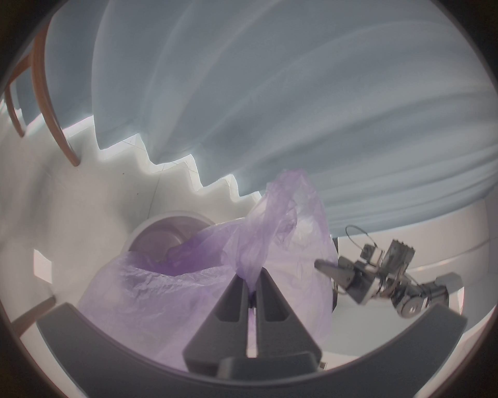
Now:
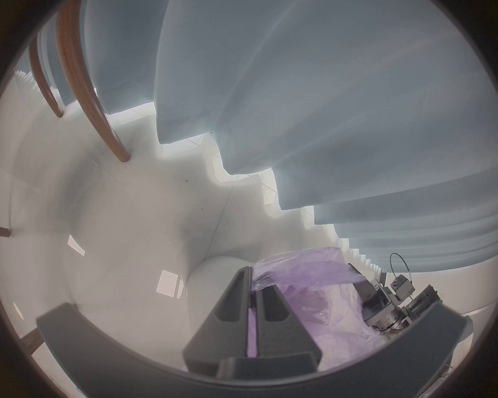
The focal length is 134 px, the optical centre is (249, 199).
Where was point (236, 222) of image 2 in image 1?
[167, 201]
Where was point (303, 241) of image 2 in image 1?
[232, 212]
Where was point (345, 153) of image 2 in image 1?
[231, 133]
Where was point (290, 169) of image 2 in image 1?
[202, 153]
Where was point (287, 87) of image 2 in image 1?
[168, 100]
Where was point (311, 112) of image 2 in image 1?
[179, 114]
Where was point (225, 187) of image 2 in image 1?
[154, 175]
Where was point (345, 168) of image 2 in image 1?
[234, 144]
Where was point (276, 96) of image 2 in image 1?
[164, 106]
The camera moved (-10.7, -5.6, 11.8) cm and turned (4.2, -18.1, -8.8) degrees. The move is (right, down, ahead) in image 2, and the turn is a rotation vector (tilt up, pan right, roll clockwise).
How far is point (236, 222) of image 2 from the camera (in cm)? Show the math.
Same point in image 1: (167, 201)
Lens distortion: too large to triangulate
Estimated depth ≈ 36.9 cm
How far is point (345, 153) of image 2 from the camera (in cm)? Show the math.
Same point in image 1: (231, 133)
Lens distortion: too large to triangulate
Estimated depth ≈ 22.9 cm
